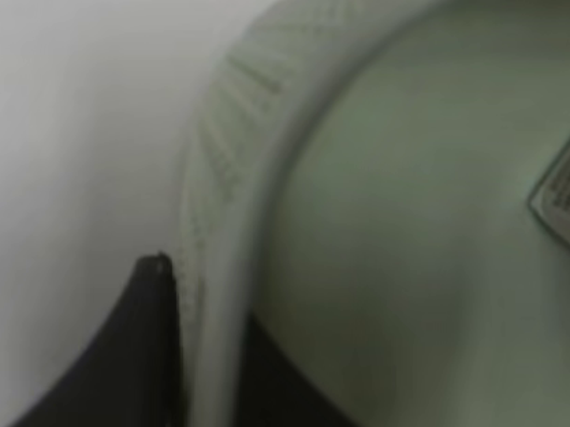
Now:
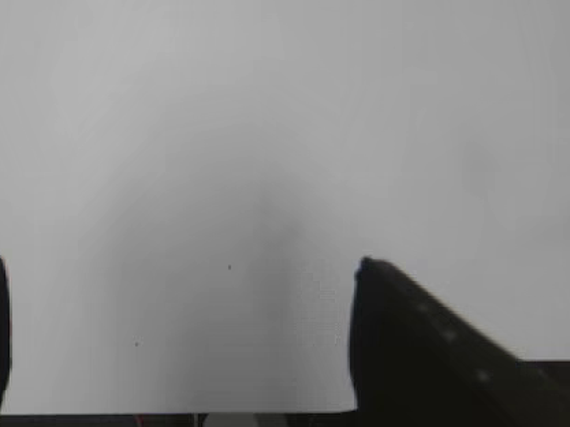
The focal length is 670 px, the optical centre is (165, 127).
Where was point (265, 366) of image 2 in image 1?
out of view
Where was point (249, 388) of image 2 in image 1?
out of view
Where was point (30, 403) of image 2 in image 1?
out of view
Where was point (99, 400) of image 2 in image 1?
out of view
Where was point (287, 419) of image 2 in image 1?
out of view
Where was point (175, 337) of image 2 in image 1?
out of view
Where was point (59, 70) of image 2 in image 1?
out of view
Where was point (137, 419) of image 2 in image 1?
out of view
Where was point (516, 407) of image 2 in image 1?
on the gripper
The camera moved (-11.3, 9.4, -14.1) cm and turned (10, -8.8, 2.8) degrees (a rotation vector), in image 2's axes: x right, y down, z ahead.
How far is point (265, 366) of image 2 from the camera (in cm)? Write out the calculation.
In image 1: out of view, so can't triangulate
Estimated depth ≈ 35.1 cm
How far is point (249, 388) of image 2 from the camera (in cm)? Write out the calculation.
In image 1: out of view, so can't triangulate
Estimated depth ≈ 35.0 cm
